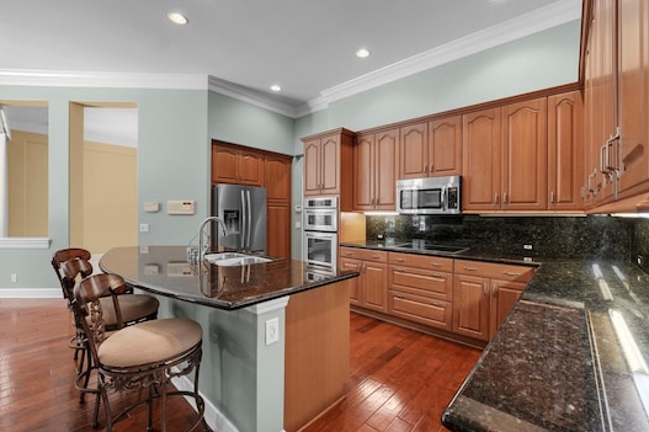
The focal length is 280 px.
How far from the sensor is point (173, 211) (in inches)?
171

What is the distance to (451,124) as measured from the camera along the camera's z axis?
3100 mm

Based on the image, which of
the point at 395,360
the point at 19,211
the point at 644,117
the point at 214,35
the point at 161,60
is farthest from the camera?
the point at 19,211

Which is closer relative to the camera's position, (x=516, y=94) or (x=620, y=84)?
(x=620, y=84)

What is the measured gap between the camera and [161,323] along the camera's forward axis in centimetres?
157

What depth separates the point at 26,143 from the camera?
633cm

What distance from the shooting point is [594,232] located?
8.17ft

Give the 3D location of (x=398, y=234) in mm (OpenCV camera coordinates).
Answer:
(1016, 255, 3815)

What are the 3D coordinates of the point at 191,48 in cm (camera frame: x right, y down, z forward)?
(-159, -202, 355)

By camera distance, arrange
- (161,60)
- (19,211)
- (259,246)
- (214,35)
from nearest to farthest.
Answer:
(214,35)
(161,60)
(259,246)
(19,211)

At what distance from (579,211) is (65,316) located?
5668 millimetres

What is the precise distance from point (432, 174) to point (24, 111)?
7.40m

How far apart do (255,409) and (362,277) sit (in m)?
2.25

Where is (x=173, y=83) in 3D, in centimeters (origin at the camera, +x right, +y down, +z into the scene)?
(-221, -196, 433)

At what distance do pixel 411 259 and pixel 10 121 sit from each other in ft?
27.2

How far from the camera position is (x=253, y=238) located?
4.76 meters

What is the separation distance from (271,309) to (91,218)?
7713mm

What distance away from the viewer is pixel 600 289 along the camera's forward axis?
60.6 inches

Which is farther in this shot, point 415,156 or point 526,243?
point 415,156

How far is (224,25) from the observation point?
10.1 feet

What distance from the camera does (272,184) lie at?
529 centimetres

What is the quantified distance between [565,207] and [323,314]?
236 cm
